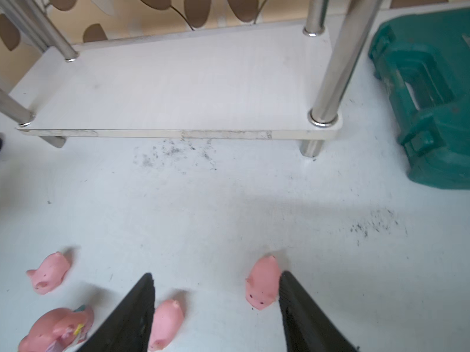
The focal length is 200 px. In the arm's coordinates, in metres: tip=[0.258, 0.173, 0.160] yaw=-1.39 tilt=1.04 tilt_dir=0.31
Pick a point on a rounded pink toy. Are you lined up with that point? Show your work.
Rounded pink toy: pixel (263, 280)
Going straight down, the gripper lands at: (241, 298)
Offset right in the picture ≈ 0.027 m
Offset up in the picture ≈ 0.016 m
Picture right, in the arm's axes = (cos(yaw), sin(yaw)) = (cos(-1.39), sin(-1.39)) = (0.180, -0.984)
Picture up, in the arm's axes = (-sin(yaw), cos(yaw)) = (0.984, 0.180)
Move = offset right · picture right + offset up · picture up = 0.027 · (0.180, -0.984) + 0.016 · (0.984, 0.180) = (0.021, -0.024) m
Target = tip + move = (0.258, 0.173) + (0.021, -0.024) = (0.279, 0.149) m
Distance to move = √(0.021² + (-0.024)²) = 0.032 m
Lined up (within 0.02 m)? 0.032 ≥ 0.02, so no
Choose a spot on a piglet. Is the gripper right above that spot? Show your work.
Piglet: pixel (46, 277)
Going straight down, the gripper lands at: (241, 298)
Offset right in the picture ≈ -0.251 m
Offset up in the picture ≈ 0.019 m
Picture right, in the arm's axes = (cos(yaw), sin(yaw)) = (cos(-1.39), sin(-1.39)) = (0.180, -0.984)
Picture up, in the arm's axes = (-sin(yaw), cos(yaw)) = (0.984, 0.180)
Move = offset right · picture right + offset up · picture up = -0.251 · (0.180, -0.984) + 0.019 · (0.984, 0.180) = (-0.026, 0.250) m
Target = tip + move = (0.258, 0.173) + (-0.026, 0.250) = (0.232, 0.423) m
Distance to move = √((-0.026)² + 0.250²) = 0.251 m
Lined up (within 0.02 m)? 0.251 ≥ 0.02, so no
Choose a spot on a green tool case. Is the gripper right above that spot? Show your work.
Green tool case: pixel (429, 50)
Going straight down, the gripper lands at: (241, 298)
Offset right in the picture ≈ 0.275 m
Offset up in the picture ≈ 0.267 m
Picture right, in the arm's axes = (cos(yaw), sin(yaw)) = (cos(-1.39), sin(-1.39)) = (0.180, -0.984)
Picture up, in the arm's axes = (-sin(yaw), cos(yaw)) = (0.984, 0.180)
Move = offset right · picture right + offset up · picture up = 0.275 · (0.180, -0.984) + 0.267 · (0.984, 0.180) = (0.312, -0.223) m
Target = tip + move = (0.258, 0.173) + (0.312, -0.223) = (0.570, -0.050) m
Distance to move = √(0.312² + (-0.223)²) = 0.384 m
Lined up (within 0.02 m)? 0.384 ≥ 0.02, so no
